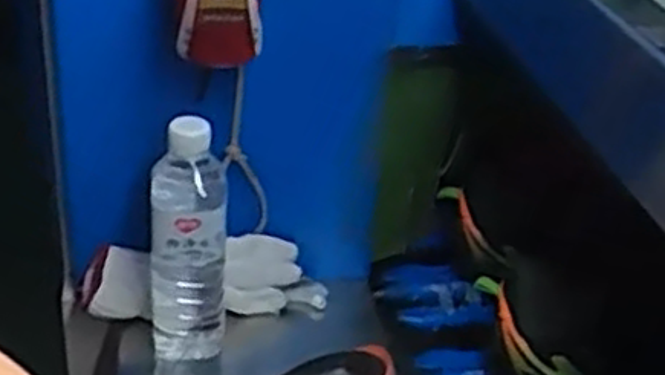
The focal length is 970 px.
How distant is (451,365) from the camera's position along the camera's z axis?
889mm

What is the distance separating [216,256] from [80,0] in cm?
23.6

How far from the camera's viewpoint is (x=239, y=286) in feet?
2.899

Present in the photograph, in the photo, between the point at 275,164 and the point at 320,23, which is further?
the point at 275,164

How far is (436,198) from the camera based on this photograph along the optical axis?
98.6 cm

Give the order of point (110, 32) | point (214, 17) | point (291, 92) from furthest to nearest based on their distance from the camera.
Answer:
point (291, 92)
point (110, 32)
point (214, 17)

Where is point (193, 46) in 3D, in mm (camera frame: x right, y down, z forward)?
(-107, -108, 745)

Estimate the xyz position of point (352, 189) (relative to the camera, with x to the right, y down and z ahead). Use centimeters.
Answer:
(1.9, 0.1, 94.4)

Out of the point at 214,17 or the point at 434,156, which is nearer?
the point at 214,17

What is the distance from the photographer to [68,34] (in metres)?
0.811

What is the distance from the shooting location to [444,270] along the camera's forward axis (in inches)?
39.76

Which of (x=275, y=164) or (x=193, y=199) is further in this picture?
(x=275, y=164)

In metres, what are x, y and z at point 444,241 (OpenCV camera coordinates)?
(0.118, 0.056, 1.017)

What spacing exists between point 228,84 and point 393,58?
0.149 m

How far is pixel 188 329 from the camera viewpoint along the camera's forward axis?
2.732 feet

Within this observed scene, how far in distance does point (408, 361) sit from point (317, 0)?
338 millimetres

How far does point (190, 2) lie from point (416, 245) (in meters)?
0.411

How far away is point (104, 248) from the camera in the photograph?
88.5cm

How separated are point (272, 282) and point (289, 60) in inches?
8.03

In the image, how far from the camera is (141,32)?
2.680 ft

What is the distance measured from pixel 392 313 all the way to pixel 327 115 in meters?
0.209

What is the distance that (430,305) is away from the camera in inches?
38.26

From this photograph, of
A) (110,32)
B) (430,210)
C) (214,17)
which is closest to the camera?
(214,17)
